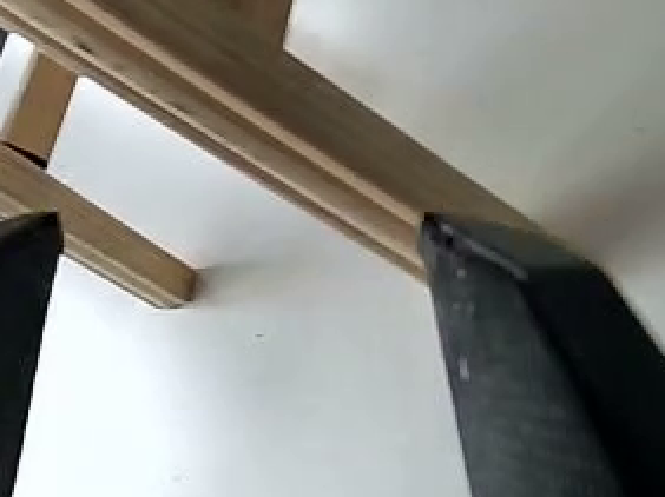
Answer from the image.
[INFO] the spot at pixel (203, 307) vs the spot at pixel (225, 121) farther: The spot at pixel (203, 307).
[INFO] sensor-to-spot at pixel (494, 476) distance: 8.3 cm.
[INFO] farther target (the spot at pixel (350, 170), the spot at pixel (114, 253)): The spot at pixel (114, 253).
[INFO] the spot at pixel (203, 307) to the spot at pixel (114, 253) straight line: 5.3 cm.
